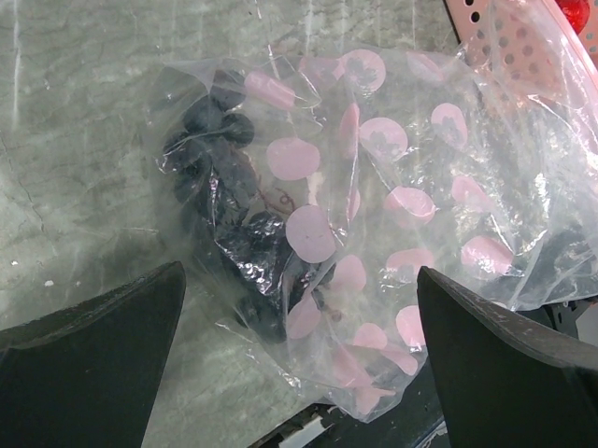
the spot at <92, 204> observed depth: 0.192 m
closest between the spot at <97, 104> and the spot at <99, 392>: the spot at <99, 392>
viewer distance to the spot at <50, 412>: 0.077 m
less depth (the spot at <297, 427> vs the spot at <306, 298>): the spot at <306, 298>
the spot at <140, 327> depth (from camera): 0.114 m
